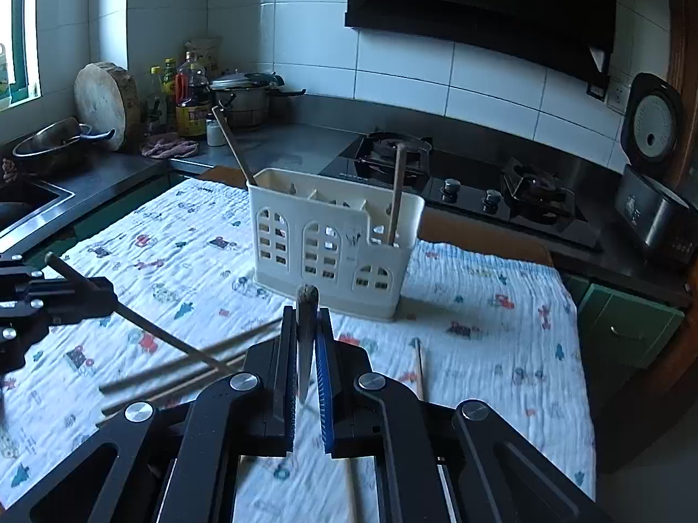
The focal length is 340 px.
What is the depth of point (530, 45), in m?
0.725
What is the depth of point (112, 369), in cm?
30.4
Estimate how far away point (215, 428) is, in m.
0.064
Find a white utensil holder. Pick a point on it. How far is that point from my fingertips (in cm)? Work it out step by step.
Where the fingertips would meet: at (303, 326), depth ≈ 12.9 cm
White utensil holder: at (318, 230), depth ≈ 35.7 cm
Forward = object depth − fingertip depth = 35.7 − 12.9 = 22.8 cm
Right of the fingertips ≈ 1.8 cm
Down from the fingertips ≈ -4.0 cm
Distance = √(forward² + right² + down²) = √(22.8² + 1.8² + (-4.0)²) = 23.2 cm
